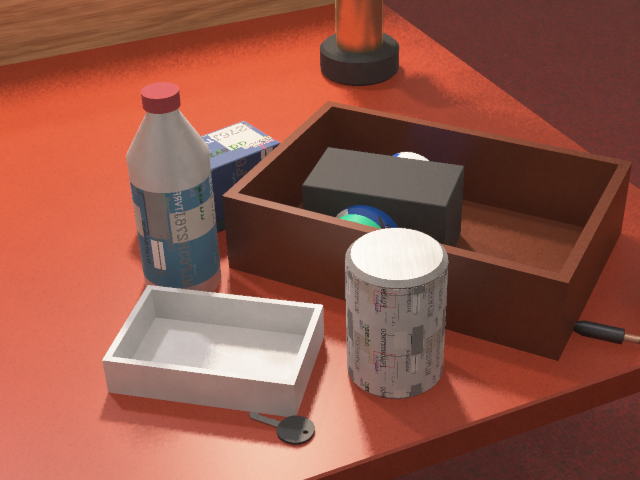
the tray near (216, 346) camera range (mm) = 835
depth of the bottle near (173, 196) (mm) = 832
depth to point (404, 309) (mm) = 730
depth order the can near (395, 312) vs point (385, 177) - farther = point (385, 177)
proximity winner point (455, 239) vs point (169, 385) = point (169, 385)
